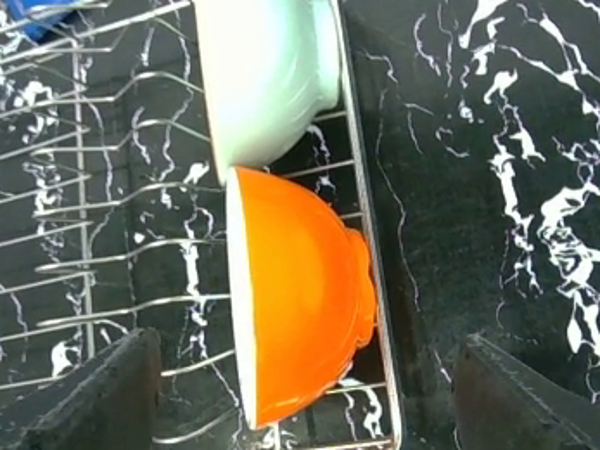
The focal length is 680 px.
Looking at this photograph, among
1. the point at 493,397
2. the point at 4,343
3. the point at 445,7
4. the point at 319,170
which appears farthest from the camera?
the point at 4,343

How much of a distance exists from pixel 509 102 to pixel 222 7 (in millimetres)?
174

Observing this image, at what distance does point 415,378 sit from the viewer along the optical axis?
1.168ft

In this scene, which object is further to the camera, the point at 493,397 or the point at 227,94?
the point at 227,94

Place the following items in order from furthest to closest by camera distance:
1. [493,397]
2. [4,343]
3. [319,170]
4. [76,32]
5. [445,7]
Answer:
[76,32], [4,343], [445,7], [319,170], [493,397]

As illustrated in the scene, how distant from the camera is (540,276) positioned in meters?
0.349

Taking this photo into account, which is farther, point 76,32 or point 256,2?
point 76,32

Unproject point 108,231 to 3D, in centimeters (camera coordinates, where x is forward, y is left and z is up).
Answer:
(44.0, 12.4, -0.4)

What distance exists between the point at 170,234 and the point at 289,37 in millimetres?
168

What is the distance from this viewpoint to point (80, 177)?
45.5 centimetres

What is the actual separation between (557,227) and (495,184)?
40 millimetres

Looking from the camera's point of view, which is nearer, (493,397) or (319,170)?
(493,397)

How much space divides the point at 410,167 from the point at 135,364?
0.279m

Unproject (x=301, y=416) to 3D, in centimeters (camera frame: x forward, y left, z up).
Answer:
(37.0, -0.1, -10.6)

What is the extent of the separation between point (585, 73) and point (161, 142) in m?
0.257

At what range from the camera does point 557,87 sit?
0.370m

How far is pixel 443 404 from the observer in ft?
1.143

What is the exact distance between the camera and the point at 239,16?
0.961ft

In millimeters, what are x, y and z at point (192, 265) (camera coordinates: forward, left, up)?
(414, 65, -25)

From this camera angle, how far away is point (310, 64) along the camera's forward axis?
315 millimetres

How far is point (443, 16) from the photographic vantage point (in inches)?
15.83

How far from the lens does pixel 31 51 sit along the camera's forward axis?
496mm

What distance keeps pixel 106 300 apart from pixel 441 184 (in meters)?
0.219
